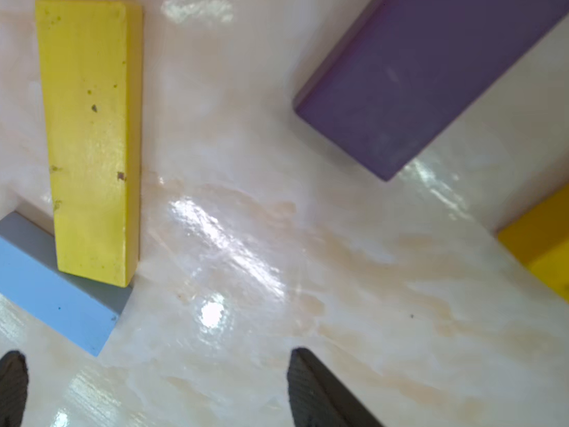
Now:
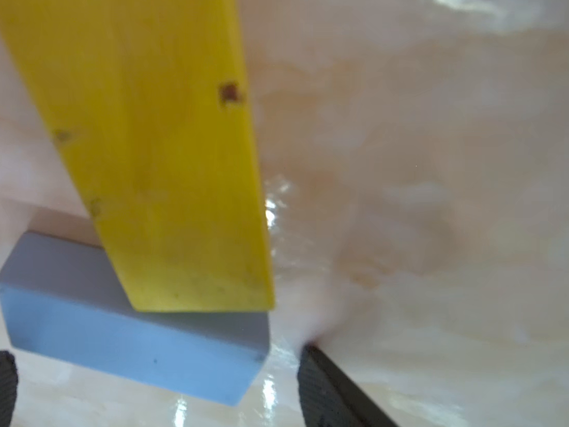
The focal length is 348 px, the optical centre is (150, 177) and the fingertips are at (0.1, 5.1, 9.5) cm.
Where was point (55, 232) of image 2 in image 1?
[29, 217]
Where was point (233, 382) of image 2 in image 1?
[98, 334]
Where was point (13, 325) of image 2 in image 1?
out of view
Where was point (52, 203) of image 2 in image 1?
[33, 200]
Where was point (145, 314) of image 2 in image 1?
[62, 273]
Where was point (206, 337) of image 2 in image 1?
[90, 296]
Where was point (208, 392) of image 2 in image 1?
[80, 339]
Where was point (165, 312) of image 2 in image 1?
[73, 275]
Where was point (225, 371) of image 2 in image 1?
[95, 324]
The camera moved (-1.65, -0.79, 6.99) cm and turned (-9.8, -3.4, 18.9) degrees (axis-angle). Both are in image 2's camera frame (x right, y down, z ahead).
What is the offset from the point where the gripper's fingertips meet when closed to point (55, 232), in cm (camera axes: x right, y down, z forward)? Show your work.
Match in image 1: (29, 217)
Lens distortion: small
Without the rotation = (29, 217) rotated by (9.8, 3.4, -18.9) degrees = (62, 191)
Parallax in y = 191 − 232 = -41 px
Pixels from centre = 191 − 177 = 14 px
Depth = (focal length × move down − pixels from centre × move ahead) ÷ parallax = (348 × (-0.79) − 14 × 6.99) ÷ (-41) = (-274.92 − 97.86) ÷ (-41) = -372.78 ÷ (-41) = 9.1 cm
Right of the camera = (x − centre x) × depth ÷ focal length = (55 − 150) × 9.1 ÷ 348 = -2.5 cm
Down from the camera = (y − centre y) × depth ÷ focal length = (232 − 177) × 9.1 ÷ 348 = 1.4 cm
From the fingertips = (right, down, depth) − fingertips = (-2.5, 1.4, 9.1) − (0.1, 5.1, 9.5) = (-2.6, -3.7, -0.4) cm
Between the fingers? no
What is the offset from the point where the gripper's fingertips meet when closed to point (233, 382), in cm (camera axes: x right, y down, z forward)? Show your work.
Match in image 1: (98, 334)
Lens distortion: small
Without the rotation = (98, 334) rotated by (9.8, 3.4, -18.9) degrees = (162, 272)
Parallax in y = 272 − 382 = -110 px
Pixels from centre = 272 − 177 = 95 px
Depth = (focal length × move down − pixels from centre × move ahead) ÷ parallax = (348 × (-0.79) − 95 × 6.99) ÷ (-110) = (-274.92 − 664.05) ÷ (-110) = -938.97 ÷ (-110) = 8.5 cm
Right of the camera ≈ 2.1 cm
Down from the camera ≈ 4.7 cm
From the fingertips = (right, down, depth) − fingertips = (2.1, 4.7, 8.5) − (0.1, 5.1, 9.5) = (2.0, -0.4, -1.0) cm
Between the fingers? yes
